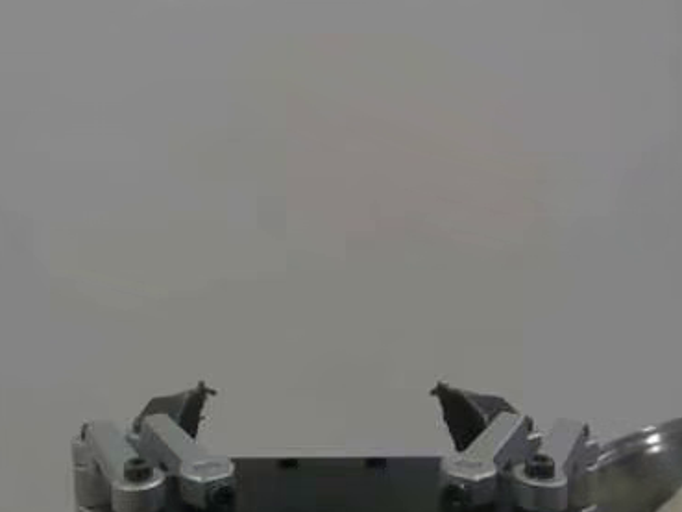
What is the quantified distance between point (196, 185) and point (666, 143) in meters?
0.402

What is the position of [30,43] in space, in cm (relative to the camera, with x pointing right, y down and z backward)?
(-26.4, -18.1, -49.4)

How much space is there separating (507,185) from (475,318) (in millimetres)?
119

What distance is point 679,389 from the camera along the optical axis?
0.564 metres

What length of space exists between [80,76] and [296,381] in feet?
1.057

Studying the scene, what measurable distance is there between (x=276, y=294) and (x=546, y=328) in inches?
9.44

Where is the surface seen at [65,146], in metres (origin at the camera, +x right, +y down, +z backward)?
(-0.236, -0.093, -0.502)

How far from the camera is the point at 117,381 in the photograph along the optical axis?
516 millimetres

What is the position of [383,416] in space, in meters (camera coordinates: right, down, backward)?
(0.036, 0.142, -0.541)

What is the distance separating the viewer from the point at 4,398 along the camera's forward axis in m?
0.507

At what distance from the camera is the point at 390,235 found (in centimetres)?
53.4

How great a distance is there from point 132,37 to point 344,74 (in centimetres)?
18.4

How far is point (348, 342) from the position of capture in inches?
21.11

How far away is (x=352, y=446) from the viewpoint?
1.763ft

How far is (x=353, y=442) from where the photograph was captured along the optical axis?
1.763ft

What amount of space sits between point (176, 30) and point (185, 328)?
0.255m

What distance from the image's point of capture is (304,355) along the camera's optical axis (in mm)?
534

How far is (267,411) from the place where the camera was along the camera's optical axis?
534 millimetres
